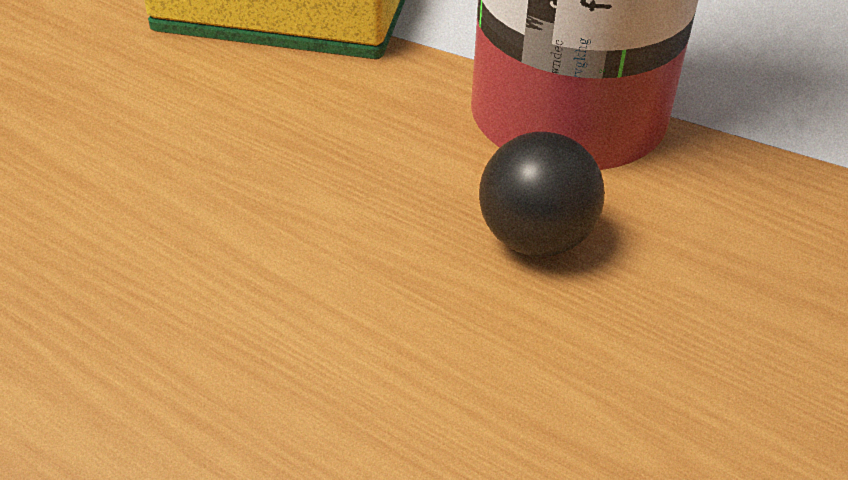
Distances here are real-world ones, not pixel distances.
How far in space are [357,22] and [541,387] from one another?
17.8 cm

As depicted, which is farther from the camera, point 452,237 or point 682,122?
point 682,122

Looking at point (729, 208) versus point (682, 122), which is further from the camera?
point (682, 122)

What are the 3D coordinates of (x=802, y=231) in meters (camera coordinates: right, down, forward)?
(0.128, -0.003, 0.338)

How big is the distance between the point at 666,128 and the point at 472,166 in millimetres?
76

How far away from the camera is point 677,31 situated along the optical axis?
1.085 feet

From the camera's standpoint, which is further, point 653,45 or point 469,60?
point 469,60

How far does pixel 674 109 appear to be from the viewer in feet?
1.266

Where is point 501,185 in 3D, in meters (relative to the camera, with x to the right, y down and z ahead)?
(0.024, -0.017, 0.304)

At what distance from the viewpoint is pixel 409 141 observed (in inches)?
14.51

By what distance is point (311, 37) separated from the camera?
0.406 metres

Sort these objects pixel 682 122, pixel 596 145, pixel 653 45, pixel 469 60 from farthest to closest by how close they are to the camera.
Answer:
pixel 469 60, pixel 682 122, pixel 596 145, pixel 653 45

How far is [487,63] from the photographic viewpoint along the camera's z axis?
352 millimetres

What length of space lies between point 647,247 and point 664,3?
0.079 meters

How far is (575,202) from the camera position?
301mm

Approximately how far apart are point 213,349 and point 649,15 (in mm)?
171

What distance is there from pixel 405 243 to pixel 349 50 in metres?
0.111

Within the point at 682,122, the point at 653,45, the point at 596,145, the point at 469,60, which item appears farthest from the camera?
the point at 469,60

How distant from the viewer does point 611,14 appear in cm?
31.3

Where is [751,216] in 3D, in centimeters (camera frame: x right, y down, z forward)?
(11.3, -0.8, 34.3)

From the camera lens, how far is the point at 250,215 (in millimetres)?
338

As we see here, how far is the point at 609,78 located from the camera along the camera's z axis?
1.085 ft

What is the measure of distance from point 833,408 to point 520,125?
0.139 metres
